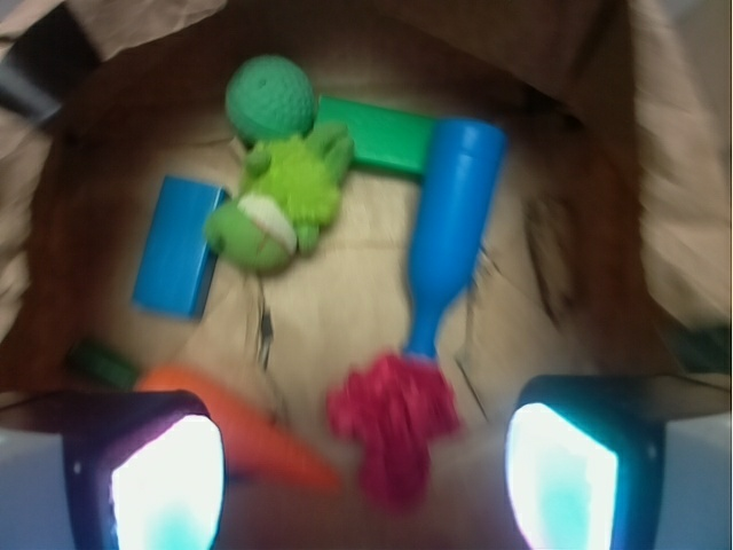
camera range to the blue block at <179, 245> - 17 cm
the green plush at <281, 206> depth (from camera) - 16 cm
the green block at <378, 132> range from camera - 18 cm
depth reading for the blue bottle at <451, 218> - 17 cm
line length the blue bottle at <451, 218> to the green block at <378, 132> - 6 cm
